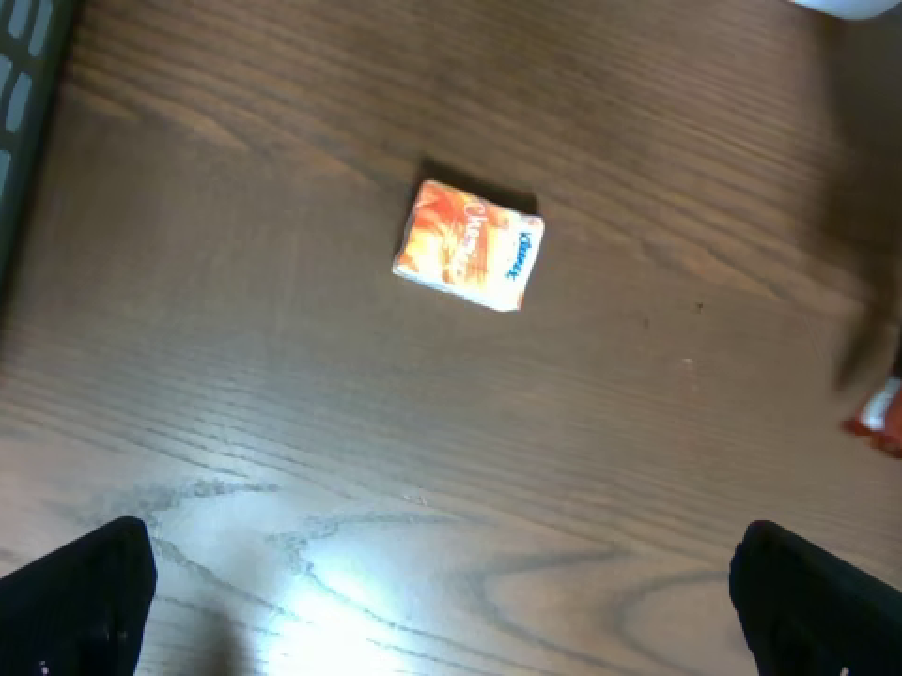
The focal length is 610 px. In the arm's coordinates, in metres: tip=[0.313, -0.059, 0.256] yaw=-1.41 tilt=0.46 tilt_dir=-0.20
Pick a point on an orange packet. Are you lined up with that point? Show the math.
Orange packet: at (468, 250)
Where the gripper would land: (357, 382)
Offset right in the picture ≈ 0.059 m
Offset up in the picture ≈ 0.075 m
Picture right, in the arm's axes = (cos(yaw), sin(yaw)) = (cos(-1.41), sin(-1.41)) = (0.160, -0.987)
Picture up, in the arm's axes = (-sin(yaw), cos(yaw)) = (0.987, 0.160)
Move = offset right · picture right + offset up · picture up = 0.059 · (0.160, -0.987) + 0.075 · (0.987, 0.160) = (0.083, -0.046) m
New position = tip + move = (0.313, -0.059) + (0.083, -0.046) = (0.396, -0.105) m
Length of the move = √(0.083² + (-0.046)²) = 0.095 m
Lined up (within 0.02 m)? 0.095 ≥ 0.02, so no
